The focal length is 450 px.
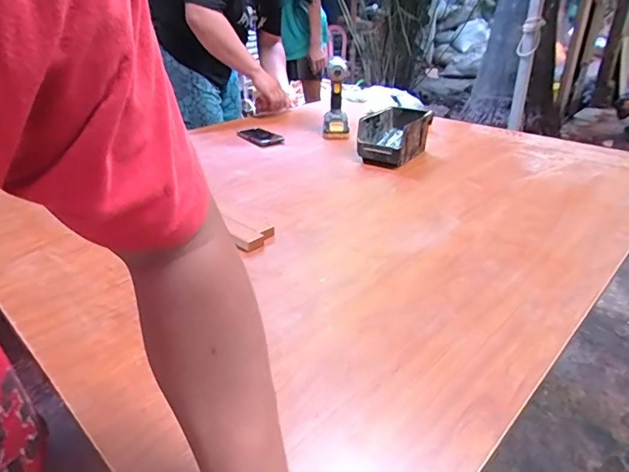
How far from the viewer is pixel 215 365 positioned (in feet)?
1.061

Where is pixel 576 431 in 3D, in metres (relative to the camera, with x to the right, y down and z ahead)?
(0.699, 0.521, 1.199)

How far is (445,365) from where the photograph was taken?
541mm

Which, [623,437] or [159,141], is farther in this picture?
[623,437]

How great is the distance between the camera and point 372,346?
56.7 centimetres

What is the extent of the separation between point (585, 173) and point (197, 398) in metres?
1.083

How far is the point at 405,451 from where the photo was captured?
0.436 metres

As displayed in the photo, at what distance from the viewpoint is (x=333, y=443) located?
45.2 cm

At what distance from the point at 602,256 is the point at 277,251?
53.5 centimetres

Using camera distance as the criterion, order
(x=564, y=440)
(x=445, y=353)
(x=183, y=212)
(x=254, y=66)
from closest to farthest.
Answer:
(x=183, y=212) → (x=445, y=353) → (x=564, y=440) → (x=254, y=66)

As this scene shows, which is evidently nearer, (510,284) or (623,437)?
(510,284)

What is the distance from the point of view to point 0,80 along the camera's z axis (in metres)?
0.188

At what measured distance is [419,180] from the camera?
1.061m

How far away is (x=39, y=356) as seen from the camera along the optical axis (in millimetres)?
549

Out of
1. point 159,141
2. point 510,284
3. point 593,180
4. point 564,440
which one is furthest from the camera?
point 564,440

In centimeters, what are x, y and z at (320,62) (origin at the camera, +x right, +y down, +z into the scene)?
(2.9, -82.4, 213.6)

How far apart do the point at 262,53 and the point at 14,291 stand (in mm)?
1508

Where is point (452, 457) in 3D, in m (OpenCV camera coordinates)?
(0.132, 0.212, 0.430)

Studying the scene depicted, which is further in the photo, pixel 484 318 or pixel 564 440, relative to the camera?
pixel 564 440

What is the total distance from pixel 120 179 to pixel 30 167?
0.043 metres

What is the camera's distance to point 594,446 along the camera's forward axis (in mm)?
1146

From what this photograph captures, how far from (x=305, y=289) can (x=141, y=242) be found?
1.304 feet

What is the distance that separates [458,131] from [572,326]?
0.914m
